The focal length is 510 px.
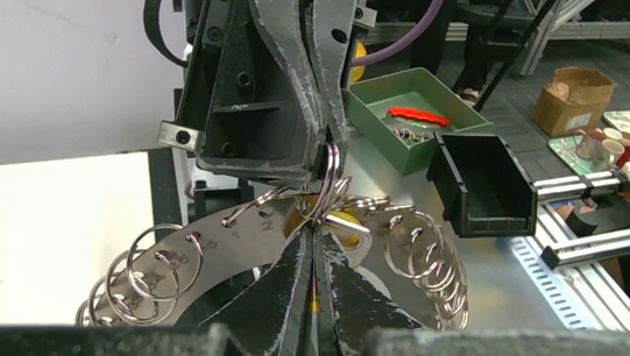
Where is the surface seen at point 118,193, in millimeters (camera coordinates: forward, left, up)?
(732, 284, -23)

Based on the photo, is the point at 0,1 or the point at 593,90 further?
the point at 593,90

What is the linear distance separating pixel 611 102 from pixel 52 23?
116.06 inches

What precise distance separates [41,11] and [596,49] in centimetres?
348.8

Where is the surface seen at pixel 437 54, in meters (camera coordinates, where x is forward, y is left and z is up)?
(2.275, -0.552, 0.560)

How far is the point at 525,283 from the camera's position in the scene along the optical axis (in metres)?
0.703

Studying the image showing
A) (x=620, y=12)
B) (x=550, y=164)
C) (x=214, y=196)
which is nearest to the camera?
(x=214, y=196)

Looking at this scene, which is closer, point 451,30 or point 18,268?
point 18,268

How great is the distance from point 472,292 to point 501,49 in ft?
4.882

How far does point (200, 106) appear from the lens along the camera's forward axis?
0.223 m

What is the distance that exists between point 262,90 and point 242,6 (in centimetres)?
3.9

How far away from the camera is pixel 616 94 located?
2895 millimetres

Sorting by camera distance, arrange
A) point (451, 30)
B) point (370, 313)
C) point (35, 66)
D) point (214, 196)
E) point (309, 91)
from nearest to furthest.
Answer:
point (370, 313) < point (309, 91) < point (214, 196) < point (35, 66) < point (451, 30)

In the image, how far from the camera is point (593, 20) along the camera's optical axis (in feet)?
9.902

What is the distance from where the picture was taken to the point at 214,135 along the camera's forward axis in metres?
0.205

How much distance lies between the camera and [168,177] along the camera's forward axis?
773 mm

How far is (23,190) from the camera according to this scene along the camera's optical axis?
714 mm

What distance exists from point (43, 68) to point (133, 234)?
27.6cm

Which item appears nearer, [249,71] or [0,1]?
[249,71]

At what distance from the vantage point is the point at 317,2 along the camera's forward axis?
204 mm

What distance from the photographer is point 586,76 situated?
2.452m

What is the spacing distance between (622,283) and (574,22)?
2507mm

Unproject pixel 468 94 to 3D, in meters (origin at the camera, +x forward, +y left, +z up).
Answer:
(2.223, -0.679, 0.367)
